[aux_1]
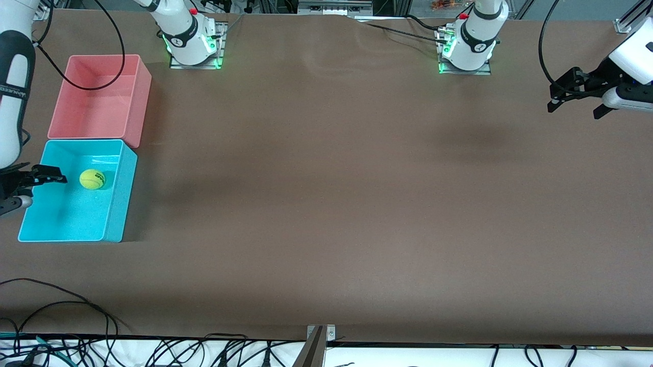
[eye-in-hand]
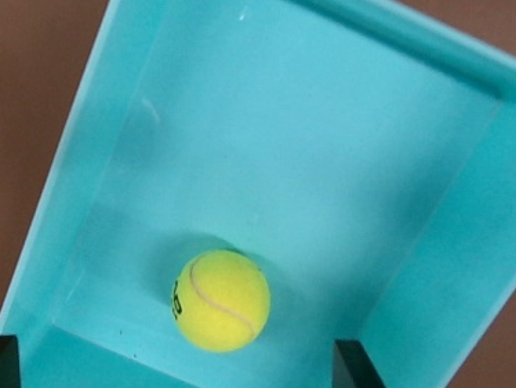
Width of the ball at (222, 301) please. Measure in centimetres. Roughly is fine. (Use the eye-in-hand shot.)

6

